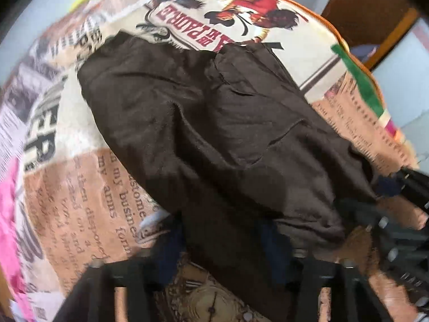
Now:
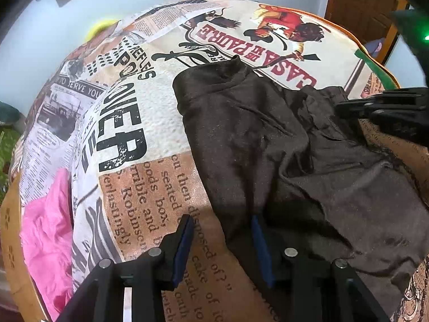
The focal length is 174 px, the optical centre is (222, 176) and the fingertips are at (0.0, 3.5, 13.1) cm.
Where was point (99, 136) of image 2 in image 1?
[27, 139]
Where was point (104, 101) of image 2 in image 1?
[44, 95]
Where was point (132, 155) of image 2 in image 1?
[45, 157]
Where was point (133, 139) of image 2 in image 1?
[48, 141]
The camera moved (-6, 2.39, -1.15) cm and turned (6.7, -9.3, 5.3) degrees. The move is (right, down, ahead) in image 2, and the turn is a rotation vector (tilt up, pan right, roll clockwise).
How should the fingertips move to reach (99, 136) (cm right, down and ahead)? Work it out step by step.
Match in image 1: (27, 139)
Lens distortion: too large to triangulate
Estimated depth ≈ 11.5 cm
Right of the camera ≈ -10.3 cm
Down from the camera ≈ -3.3 cm
From the fingertips = (right, down, depth) - fingertips = (-10.3, -3.3, 11.5) - (0.0, 3.5, 13.1) = (-10.3, -6.8, -1.6) cm
Between the fingers? no
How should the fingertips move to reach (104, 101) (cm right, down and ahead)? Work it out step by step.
Match in image 1: (44, 95)
Lens distortion: too large to triangulate
Estimated depth ≈ 15.1 cm
Right of the camera ≈ -13.6 cm
Down from the camera ≈ -8.6 cm
From the fingertips = (right, down, depth) - fingertips = (-13.6, -8.6, 15.1) - (0.0, 3.5, 13.1) = (-13.6, -12.1, 2.0) cm
Between the fingers? no
